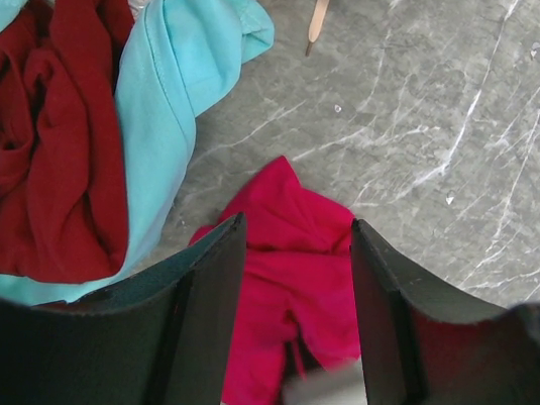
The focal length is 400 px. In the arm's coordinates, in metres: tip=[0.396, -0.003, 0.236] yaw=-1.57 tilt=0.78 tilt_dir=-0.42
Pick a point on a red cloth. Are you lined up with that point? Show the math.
Red cloth: pixel (60, 224)
Going straight down, the gripper lands at: (214, 155)
Error right in the picture ≈ -0.100 m
Error up in the picture ≈ -0.020 m
Picture right, in the arm's axes = (cos(yaw), sin(yaw)) = (cos(-1.57), sin(-1.57)) = (0.001, -1.000)
Picture up, in the arm's axes = (-sin(yaw), cos(yaw)) = (1.000, 0.001)
Move = error right × picture right + error up × picture up = -0.100 × (0.001, -1.000) + (-0.020) × (1.000, 0.001) = (-0.020, 0.100) m
Goal = tip + move = (0.396, -0.003) + (-0.020, 0.100) = (0.376, 0.097) m
Length of the move = √((-0.020)² + 0.100²) = 0.102 m
Lined up (within 0.02 m)? 0.102 ≥ 0.02, so no
